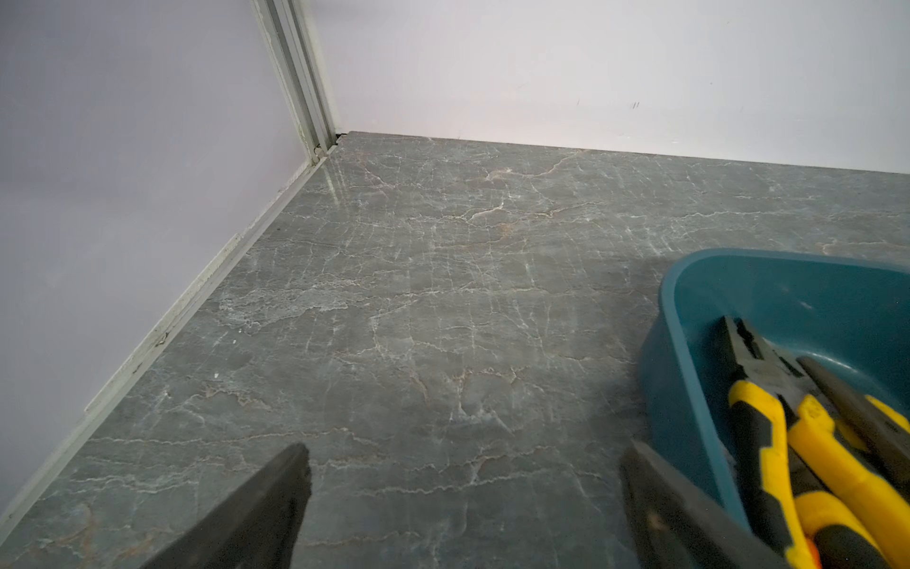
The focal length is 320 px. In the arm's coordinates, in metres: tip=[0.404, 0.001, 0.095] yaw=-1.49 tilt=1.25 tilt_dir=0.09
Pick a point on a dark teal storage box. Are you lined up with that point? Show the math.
Dark teal storage box: pixel (829, 307)
Where the gripper would land if it went straight down: (461, 520)
Error right in the image ≈ 0.215 m
Error up in the image ≈ 0.089 m
Image right, in the arm's axes = (cos(yaw), sin(yaw)) = (cos(-1.49), sin(-1.49)) = (0.081, -0.997)
Image up, in the arm's axes = (-sin(yaw), cos(yaw)) = (0.997, 0.081)
Move = error right × image right + error up × image up = 0.215 × (0.081, -0.997) + 0.089 × (0.997, 0.081) = (0.106, -0.207) m
Target = tip + move = (0.404, 0.001) + (0.106, -0.207) = (0.510, -0.206) m
Distance to move = √(0.106² + (-0.207)²) = 0.233 m
Lined up (within 0.02 m)? 0.233 ≥ 0.02, so no
